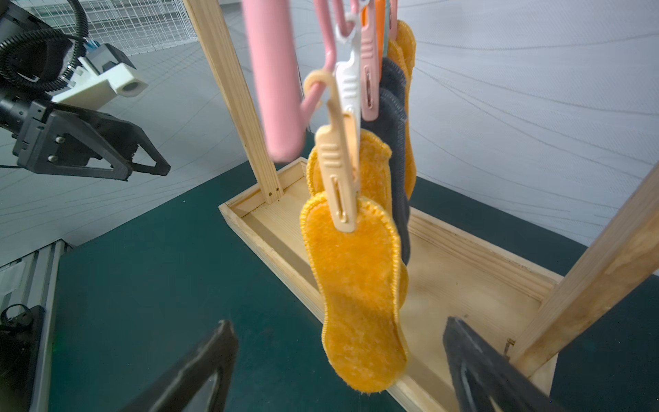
How far apart are the fingertips and the lowest mustard insole at pixel (360, 296)? A rough figure will do.
0.04 meters
